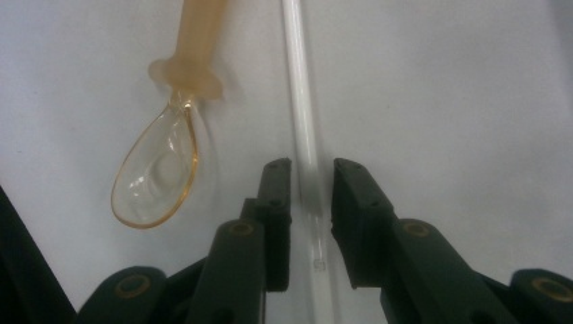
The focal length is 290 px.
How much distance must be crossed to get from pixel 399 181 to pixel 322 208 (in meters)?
0.032

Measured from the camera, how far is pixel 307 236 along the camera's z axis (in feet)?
0.390

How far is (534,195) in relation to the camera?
0.373ft

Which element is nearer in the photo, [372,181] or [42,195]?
[372,181]

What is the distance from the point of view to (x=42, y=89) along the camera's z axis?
11.4 centimetres

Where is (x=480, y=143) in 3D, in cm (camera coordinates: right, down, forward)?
(7.4, -0.7, 11.2)

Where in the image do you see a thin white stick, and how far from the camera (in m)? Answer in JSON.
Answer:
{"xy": [302, 101], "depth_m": 0.111}

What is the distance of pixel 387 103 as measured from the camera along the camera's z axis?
0.111 m

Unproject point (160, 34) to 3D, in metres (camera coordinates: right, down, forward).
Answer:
(-0.047, -0.048, 0.110)

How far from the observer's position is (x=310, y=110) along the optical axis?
0.112m

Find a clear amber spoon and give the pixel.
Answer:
(154, 170)

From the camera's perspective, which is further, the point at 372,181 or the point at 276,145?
the point at 276,145

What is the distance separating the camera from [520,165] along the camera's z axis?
4.42 inches

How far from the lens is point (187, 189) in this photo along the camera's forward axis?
0.117 meters

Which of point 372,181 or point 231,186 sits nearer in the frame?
point 372,181

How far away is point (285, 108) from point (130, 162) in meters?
0.066

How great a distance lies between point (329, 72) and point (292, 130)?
26 mm

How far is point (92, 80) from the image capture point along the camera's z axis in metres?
0.113

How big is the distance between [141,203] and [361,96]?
0.318ft
